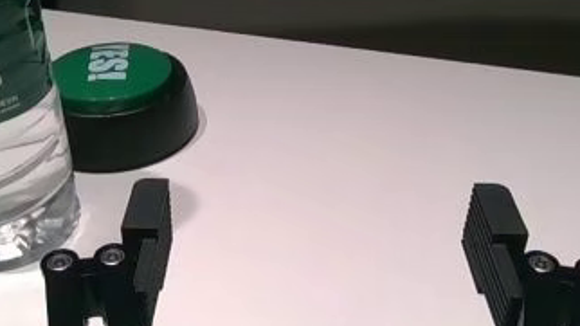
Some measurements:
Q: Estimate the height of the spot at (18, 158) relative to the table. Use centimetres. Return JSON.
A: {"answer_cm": 5.0}
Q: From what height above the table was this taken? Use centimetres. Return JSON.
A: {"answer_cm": 19.4}
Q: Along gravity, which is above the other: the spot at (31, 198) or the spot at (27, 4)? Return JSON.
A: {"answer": "spot at (27, 4)"}
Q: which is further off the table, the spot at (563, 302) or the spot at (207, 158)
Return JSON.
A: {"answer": "spot at (563, 302)"}
